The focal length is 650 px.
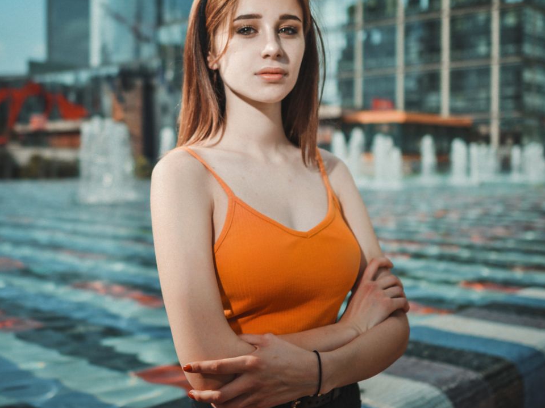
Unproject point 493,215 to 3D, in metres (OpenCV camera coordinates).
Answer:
(3.68, 0.19, 11.07)

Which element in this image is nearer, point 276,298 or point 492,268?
point 276,298

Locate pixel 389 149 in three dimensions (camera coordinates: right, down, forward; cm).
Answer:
(664, -313, 3725)

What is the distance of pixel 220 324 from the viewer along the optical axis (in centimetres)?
90

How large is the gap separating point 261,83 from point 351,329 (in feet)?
1.37

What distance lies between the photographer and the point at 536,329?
7.90 ft

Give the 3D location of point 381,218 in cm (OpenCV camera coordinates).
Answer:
(175, 22, 1054)

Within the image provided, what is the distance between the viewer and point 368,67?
51.0 metres

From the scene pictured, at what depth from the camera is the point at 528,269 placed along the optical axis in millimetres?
5756

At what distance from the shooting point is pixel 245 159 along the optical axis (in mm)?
1048

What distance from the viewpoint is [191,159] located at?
960 mm

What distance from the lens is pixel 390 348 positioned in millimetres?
1054

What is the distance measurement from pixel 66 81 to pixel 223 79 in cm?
5155

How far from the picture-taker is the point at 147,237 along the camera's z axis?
27.1 feet

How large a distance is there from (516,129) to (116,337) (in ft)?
148

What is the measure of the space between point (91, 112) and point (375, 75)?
869 inches

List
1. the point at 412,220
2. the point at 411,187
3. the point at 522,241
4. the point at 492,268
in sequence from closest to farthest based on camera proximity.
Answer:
the point at 492,268 < the point at 522,241 < the point at 412,220 < the point at 411,187

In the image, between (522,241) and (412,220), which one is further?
(412,220)

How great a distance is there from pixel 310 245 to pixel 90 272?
505cm

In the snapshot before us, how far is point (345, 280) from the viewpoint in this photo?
1058 mm

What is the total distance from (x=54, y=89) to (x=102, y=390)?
1996 inches

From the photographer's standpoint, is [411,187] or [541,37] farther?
[541,37]

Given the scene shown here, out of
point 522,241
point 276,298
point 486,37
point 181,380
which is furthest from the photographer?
point 486,37
